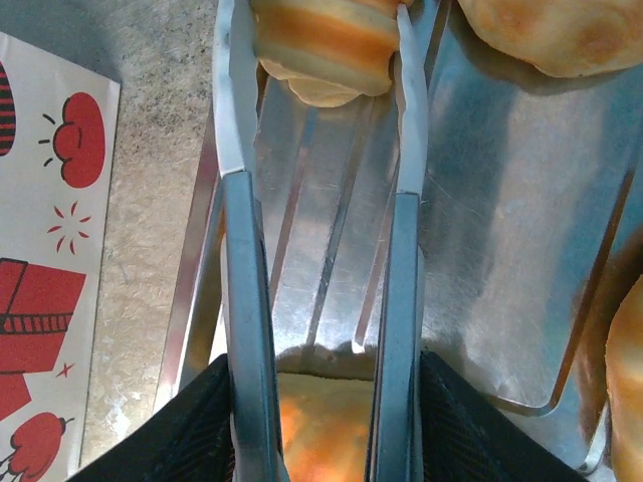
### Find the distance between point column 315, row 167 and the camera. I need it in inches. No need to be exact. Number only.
7

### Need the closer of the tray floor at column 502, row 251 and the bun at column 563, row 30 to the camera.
bun

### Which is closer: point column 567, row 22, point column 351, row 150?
point column 567, row 22

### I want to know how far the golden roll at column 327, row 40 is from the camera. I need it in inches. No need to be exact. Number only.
5

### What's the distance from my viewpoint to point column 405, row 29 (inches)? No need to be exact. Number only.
5

